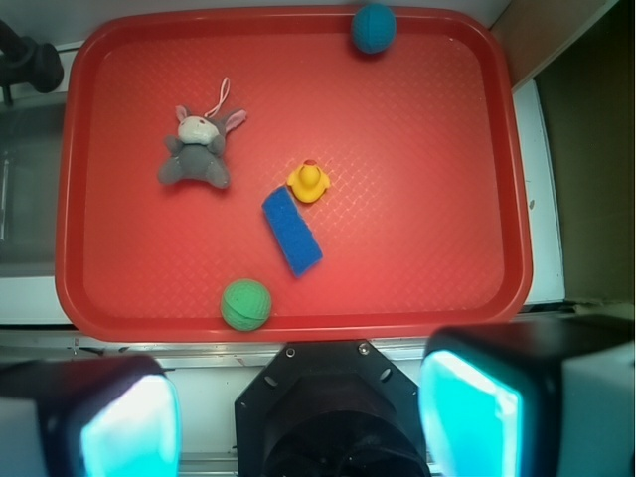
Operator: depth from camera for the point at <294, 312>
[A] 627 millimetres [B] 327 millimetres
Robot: B
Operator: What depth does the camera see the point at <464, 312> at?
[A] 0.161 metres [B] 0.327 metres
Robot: B
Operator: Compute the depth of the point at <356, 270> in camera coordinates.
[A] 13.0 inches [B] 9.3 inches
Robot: A
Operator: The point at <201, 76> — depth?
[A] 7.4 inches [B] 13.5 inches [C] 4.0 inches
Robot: B
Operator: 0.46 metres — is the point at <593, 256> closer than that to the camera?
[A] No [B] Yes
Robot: B
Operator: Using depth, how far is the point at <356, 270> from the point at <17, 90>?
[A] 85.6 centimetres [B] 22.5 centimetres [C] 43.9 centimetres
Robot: C
